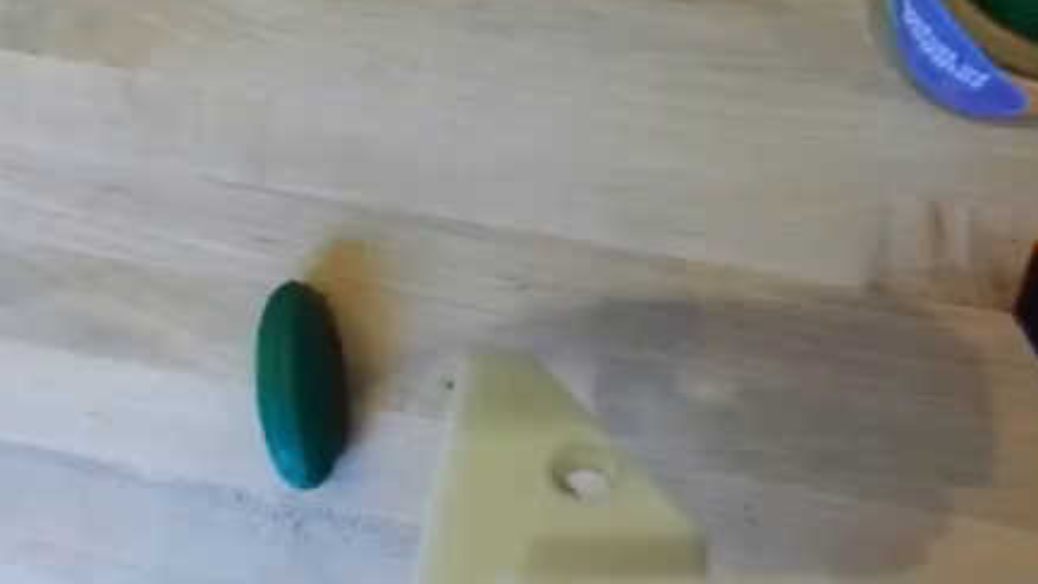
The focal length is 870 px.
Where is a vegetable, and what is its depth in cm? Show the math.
Location: (300, 360)
Opposite edges: (302, 286), (302, 487)
Size in pixels = 487 − 286 = 201 px
True size ≈ 8.7 cm
Distance = focal length × true size ÷ size in pixels = 870 × 8.7 ÷ 201 = 37.7 cm
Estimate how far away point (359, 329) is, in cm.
41.1
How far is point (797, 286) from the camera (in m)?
0.404
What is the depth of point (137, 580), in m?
0.390
